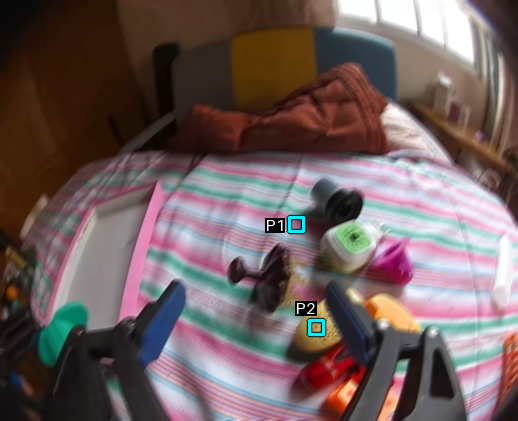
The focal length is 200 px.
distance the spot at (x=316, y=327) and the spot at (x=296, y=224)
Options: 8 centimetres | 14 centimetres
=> 14 centimetres
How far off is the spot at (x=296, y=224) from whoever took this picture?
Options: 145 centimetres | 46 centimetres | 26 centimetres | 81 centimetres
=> 26 centimetres
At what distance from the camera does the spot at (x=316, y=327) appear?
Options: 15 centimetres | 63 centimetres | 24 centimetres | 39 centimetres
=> 15 centimetres
